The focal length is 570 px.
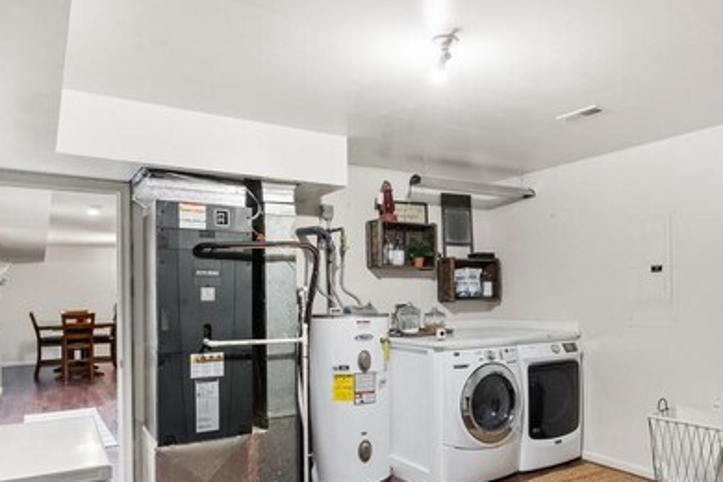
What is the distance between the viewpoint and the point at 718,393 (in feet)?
9.91

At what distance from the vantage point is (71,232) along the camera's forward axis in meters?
9.14

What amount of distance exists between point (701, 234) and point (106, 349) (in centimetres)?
1120

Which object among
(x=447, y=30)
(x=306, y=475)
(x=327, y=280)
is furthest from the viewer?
(x=327, y=280)

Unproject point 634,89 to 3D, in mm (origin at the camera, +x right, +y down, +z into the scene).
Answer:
(1330, -729, 2670)

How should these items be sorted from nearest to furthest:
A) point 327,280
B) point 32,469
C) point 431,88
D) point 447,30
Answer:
1. point 32,469
2. point 447,30
3. point 431,88
4. point 327,280

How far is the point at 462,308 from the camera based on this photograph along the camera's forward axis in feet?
15.4

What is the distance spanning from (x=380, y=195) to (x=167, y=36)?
2.24 metres

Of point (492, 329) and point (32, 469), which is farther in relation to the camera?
point (492, 329)

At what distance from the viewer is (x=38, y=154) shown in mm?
2987

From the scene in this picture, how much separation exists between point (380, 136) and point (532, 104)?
0.98 metres

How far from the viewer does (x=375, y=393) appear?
357 cm

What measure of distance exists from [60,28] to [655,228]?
3278mm

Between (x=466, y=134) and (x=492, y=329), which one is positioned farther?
(x=492, y=329)

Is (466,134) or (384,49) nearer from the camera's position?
(384,49)

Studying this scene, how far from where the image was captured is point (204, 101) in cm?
297

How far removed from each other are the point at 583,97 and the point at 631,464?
2.43 m

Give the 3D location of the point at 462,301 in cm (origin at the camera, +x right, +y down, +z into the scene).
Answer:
(86, 51, 464)

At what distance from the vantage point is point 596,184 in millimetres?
3920

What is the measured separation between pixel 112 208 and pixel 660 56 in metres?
5.84

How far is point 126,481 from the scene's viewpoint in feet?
11.5

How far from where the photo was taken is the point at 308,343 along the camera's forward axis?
11.6 feet

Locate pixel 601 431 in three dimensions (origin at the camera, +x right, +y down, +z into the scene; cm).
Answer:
(170, 135, 373)
